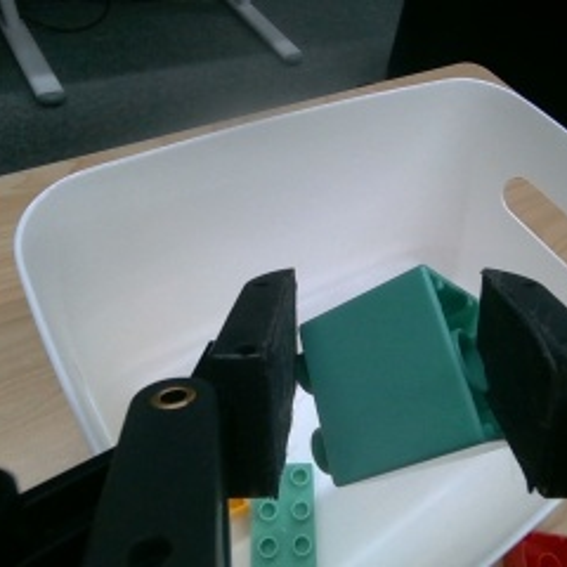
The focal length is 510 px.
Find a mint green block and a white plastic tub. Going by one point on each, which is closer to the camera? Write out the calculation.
Mint green block: pixel (284, 525), depth ~ 24.4 cm
White plastic tub: pixel (343, 192), depth ~ 29.3 cm
Comparison: 24.4 < 29.3
Closer: mint green block
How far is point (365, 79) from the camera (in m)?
1.769
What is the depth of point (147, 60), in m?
1.587
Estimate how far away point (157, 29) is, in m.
1.700
